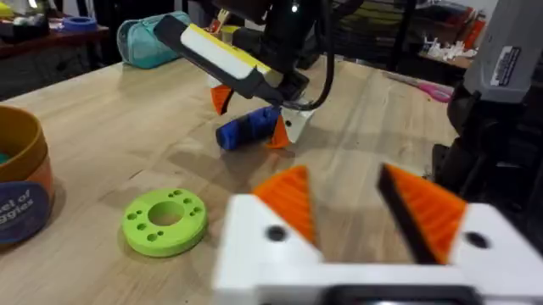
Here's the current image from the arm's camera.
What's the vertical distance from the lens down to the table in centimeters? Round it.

29

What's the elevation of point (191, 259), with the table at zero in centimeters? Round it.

0

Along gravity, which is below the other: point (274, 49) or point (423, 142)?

point (423, 142)

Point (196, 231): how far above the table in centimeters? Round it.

2

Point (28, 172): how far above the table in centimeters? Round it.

8

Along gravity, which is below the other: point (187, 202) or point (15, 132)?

point (187, 202)

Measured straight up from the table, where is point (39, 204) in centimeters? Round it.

4

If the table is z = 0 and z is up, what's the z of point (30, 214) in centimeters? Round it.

3

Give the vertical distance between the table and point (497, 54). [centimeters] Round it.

21

